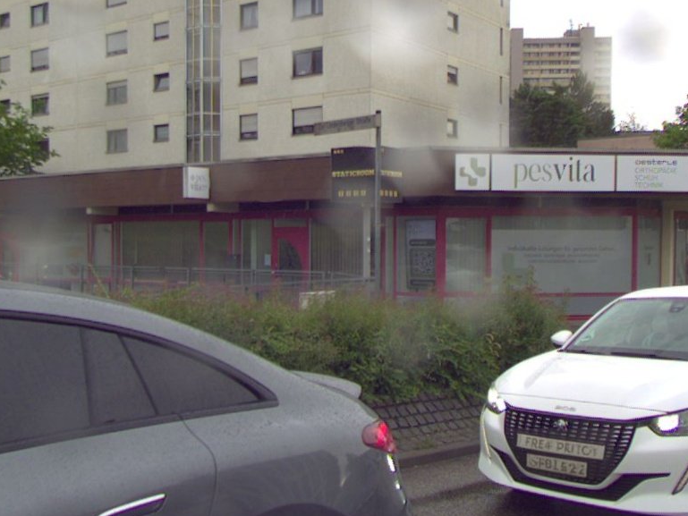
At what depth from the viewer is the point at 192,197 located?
24699 mm

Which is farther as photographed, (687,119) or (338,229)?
(687,119)

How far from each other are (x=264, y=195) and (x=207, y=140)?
26.4m

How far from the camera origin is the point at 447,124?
1848 inches

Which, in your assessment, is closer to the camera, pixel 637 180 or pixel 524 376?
pixel 524 376

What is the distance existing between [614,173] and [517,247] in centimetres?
273

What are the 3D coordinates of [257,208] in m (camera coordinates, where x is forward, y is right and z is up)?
(24.90, -2.46, 1.32)

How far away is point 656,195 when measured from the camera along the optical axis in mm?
24050

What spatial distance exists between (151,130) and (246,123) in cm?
676

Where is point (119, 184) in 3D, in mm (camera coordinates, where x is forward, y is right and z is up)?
(26375, -6800, 2139)

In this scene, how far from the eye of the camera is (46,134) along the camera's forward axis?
46998mm

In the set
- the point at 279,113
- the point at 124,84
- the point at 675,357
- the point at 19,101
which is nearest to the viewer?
the point at 675,357

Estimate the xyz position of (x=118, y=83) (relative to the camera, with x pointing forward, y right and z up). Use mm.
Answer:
(50190, -12975, 9627)

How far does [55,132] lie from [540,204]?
1531 inches

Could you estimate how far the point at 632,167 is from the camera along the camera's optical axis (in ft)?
69.8

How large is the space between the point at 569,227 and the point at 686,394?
17604mm

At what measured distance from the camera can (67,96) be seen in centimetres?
5260

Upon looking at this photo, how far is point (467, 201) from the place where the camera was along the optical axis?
71.8 ft

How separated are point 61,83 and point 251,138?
15.7 meters

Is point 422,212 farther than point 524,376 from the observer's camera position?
Yes

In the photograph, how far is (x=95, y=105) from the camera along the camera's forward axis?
51.2 m

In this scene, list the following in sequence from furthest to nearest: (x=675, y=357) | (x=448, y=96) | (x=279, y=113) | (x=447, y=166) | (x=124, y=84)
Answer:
(x=124, y=84) → (x=448, y=96) → (x=279, y=113) → (x=447, y=166) → (x=675, y=357)

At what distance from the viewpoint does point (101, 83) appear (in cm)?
5087
